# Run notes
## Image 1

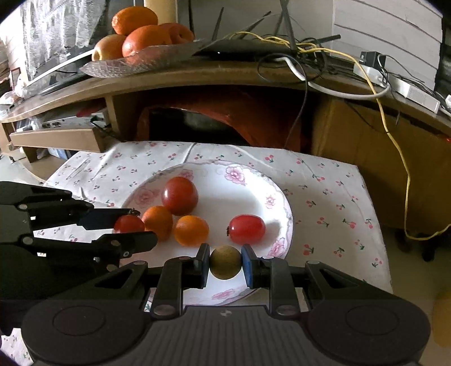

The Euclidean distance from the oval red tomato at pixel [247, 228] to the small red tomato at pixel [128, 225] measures 10.6 cm.
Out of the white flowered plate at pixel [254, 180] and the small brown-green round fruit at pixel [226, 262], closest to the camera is the small brown-green round fruit.
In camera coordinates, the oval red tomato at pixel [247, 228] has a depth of 19.2 cm.
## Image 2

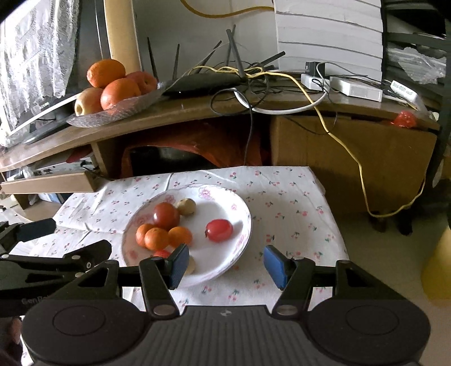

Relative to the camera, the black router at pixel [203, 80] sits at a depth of 46.4 cm.
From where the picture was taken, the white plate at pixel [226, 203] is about 31.5 cm away.
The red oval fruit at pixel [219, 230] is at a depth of 26.5 cm.
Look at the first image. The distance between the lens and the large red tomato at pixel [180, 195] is 21.4 cm.
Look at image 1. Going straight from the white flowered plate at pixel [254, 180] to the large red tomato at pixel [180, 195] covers 8.7 cm.
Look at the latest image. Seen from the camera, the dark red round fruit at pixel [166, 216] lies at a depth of 28.6 cm.
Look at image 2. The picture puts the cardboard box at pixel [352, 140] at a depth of 36.3 cm.
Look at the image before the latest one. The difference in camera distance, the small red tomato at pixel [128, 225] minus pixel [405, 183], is -13.5 cm.
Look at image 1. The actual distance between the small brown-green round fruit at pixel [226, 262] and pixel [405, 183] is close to 38.9 cm.
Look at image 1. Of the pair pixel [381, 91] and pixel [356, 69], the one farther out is pixel [356, 69].
